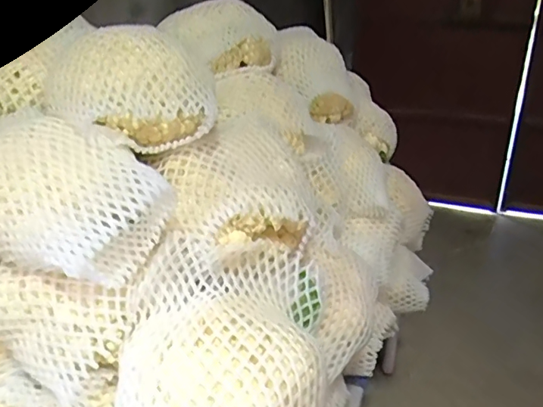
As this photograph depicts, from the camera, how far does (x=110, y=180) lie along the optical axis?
17.96 inches

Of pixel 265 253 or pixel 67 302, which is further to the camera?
pixel 265 253

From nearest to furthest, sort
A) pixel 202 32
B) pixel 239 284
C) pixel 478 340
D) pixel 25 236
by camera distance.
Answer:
pixel 25 236, pixel 239 284, pixel 202 32, pixel 478 340

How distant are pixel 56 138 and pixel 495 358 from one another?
1.315m

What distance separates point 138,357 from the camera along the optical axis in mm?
423

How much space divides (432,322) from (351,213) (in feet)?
3.350

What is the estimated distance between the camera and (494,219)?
2.411 metres

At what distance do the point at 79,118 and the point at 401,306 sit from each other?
61.4 centimetres

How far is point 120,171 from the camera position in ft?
1.527

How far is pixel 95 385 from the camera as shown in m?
0.462

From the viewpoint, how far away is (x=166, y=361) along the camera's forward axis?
409 millimetres

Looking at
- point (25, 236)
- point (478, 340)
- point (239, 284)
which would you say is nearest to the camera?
point (25, 236)

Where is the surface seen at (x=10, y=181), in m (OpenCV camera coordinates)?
(-0.232, -0.020, 0.442)

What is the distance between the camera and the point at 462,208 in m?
2.366

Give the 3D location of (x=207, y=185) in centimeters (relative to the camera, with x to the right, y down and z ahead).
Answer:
(-6.5, -1.8, 50.9)

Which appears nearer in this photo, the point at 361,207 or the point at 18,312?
the point at 18,312

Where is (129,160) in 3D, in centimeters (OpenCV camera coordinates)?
(-13.8, -4.2, 48.4)

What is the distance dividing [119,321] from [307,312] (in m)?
0.188

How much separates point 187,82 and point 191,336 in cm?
26.9

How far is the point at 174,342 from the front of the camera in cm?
41.7

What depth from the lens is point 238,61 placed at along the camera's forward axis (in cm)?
76.5

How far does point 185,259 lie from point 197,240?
0.022m
